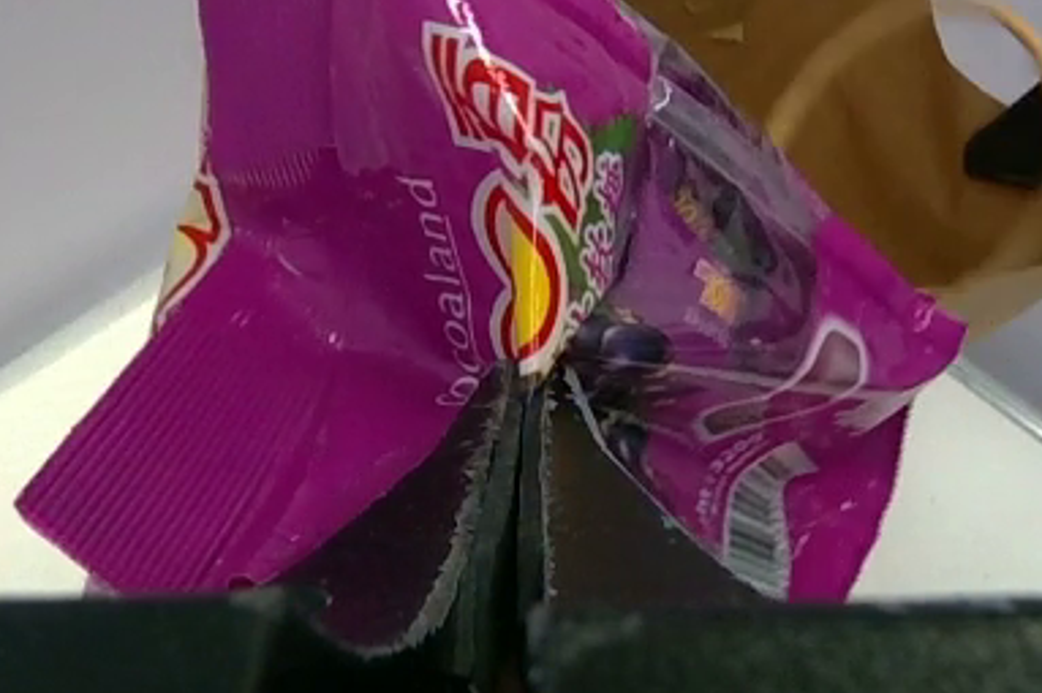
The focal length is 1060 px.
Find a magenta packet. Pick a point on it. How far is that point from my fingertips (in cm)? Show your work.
Where the fingertips would meet: pixel (535, 374), depth ≈ 14.8 cm
Magenta packet: pixel (463, 178), depth ≈ 13.9 cm
Ahead = object depth − fingertip depth = 13.9 − 14.8 = -0.9 cm
Right of the fingertips ≈ -0.9 cm
Down from the fingertips ≈ -2.7 cm
Total distance = √(ahead² + right² + down²) = √((-0.9)² + (-0.9)² + (-2.7)²) = 3.0 cm
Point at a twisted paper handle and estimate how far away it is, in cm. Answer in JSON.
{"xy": [1021, 245], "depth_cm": 33.2}
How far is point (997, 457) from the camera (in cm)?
64.0
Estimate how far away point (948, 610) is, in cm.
3.4
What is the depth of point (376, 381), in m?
0.155
